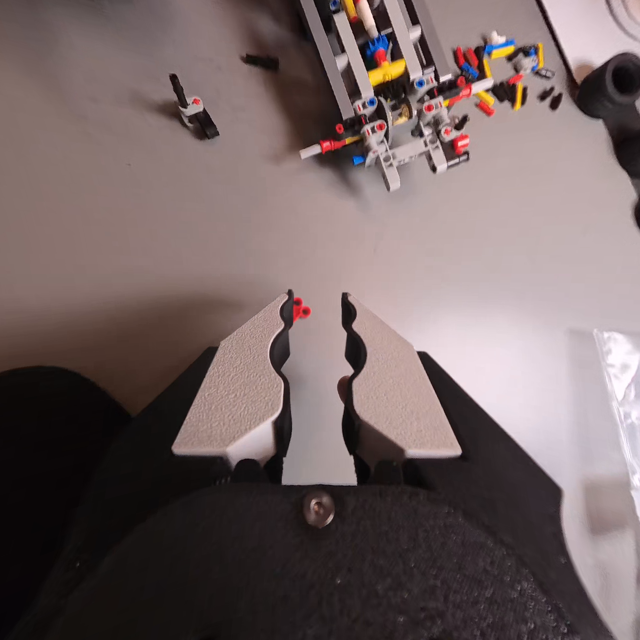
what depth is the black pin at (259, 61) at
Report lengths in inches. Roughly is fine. The depth is 8 inches.
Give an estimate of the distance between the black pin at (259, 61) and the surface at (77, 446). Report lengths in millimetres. The distance is about 277 millimetres.
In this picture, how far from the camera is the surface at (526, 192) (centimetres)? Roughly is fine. It's 23 centimetres away.
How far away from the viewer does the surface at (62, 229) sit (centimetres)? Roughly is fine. 17 centimetres.
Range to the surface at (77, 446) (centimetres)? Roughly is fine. 14 centimetres or so.
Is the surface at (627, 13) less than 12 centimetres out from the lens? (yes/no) No.
